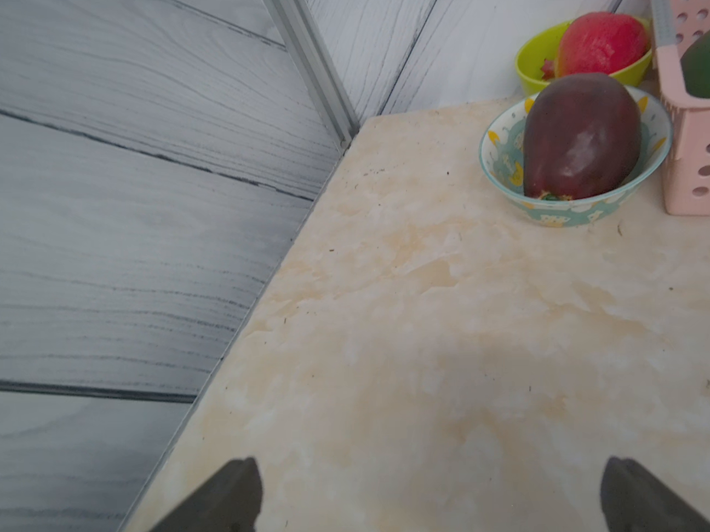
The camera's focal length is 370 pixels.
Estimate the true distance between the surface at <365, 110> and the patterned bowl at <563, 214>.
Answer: Approx. 34.6 cm
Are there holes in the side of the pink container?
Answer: Yes, there are.
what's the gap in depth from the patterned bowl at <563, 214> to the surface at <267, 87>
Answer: Approx. 22.0 cm
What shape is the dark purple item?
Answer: It is a plump oval, like an egg.
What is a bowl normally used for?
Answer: A bowl is normally used for holding or serving food.
